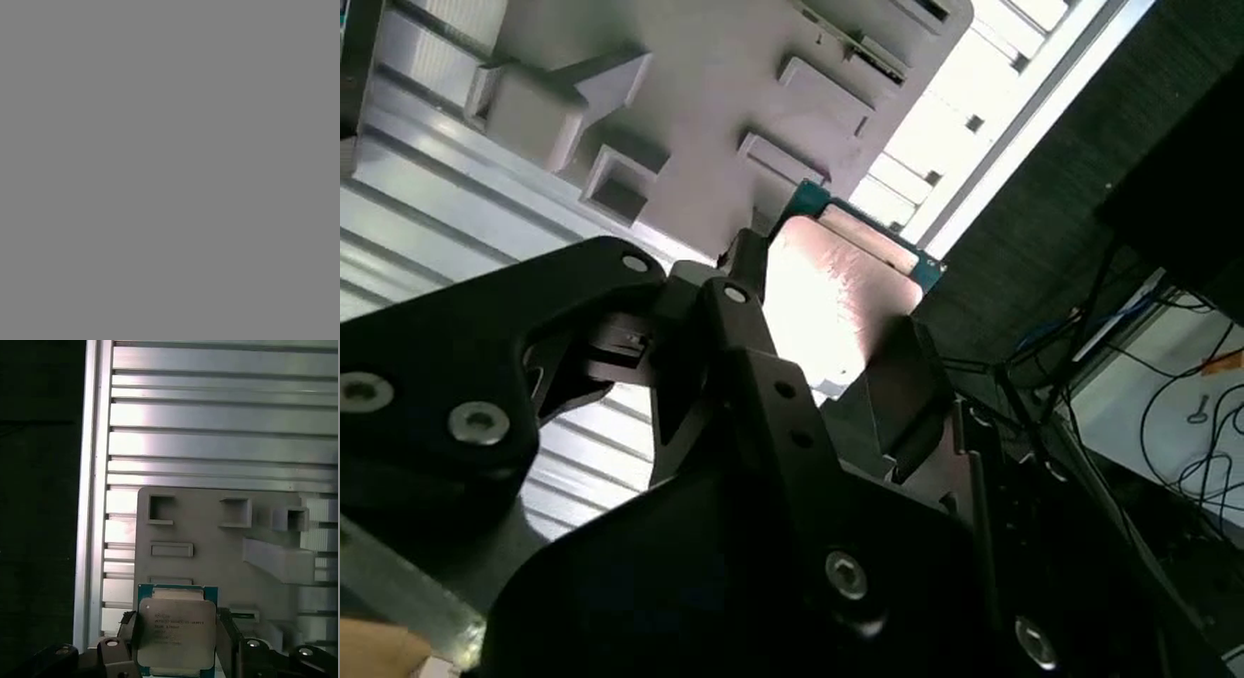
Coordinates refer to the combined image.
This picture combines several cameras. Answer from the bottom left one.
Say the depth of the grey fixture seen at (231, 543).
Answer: Roughly 370 millimetres.
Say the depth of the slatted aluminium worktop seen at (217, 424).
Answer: Roughly 380 millimetres.
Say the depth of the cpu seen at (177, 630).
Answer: Roughly 152 millimetres.
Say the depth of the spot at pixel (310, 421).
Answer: Roughly 382 millimetres.
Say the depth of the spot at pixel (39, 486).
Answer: Roughly 1178 millimetres.
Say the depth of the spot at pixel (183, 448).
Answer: Roughly 379 millimetres.
